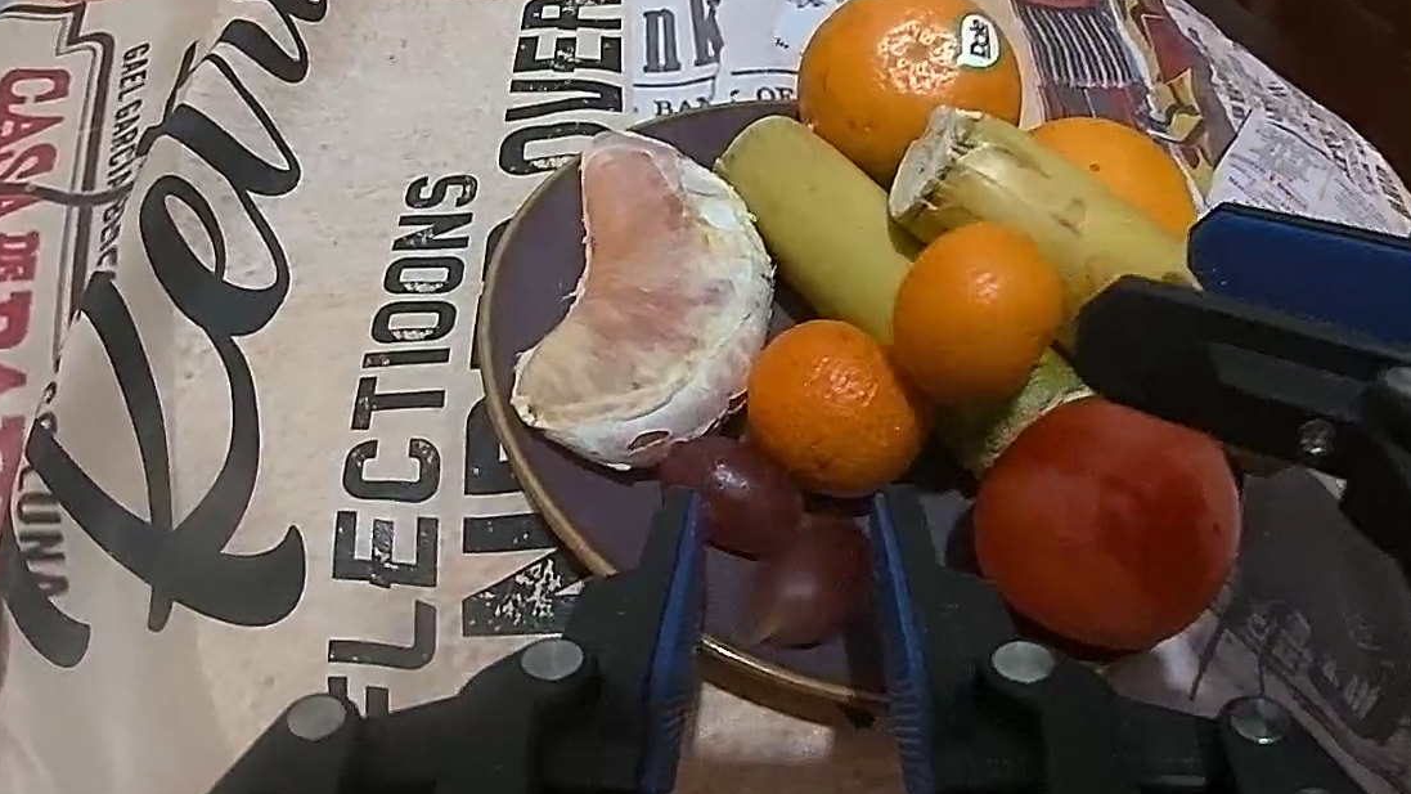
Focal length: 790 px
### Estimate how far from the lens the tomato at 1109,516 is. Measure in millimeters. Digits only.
121

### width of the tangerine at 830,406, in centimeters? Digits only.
3.7

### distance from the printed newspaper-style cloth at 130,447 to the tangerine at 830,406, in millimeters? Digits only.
176

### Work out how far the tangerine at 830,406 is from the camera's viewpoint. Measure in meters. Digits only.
0.149

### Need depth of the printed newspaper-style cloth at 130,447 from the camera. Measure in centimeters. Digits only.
14.6

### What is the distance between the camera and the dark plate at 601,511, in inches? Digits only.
5.5

